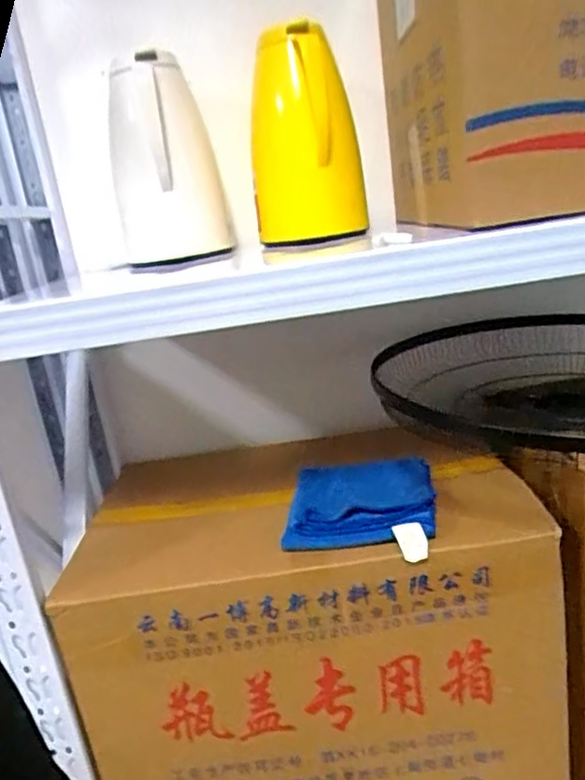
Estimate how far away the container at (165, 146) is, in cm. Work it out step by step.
Endpoints: (137, 51), (185, 261)
Physical size ≈ 29.8 cm
Size in pixels = √((185 − 137)² + (261 − 51)²) = 215 px
Focal length ≈ 620 px
Depth = focal length × physical size ÷ size in pixels = 620 × 29.8 ÷ 215 = 85.9 cm
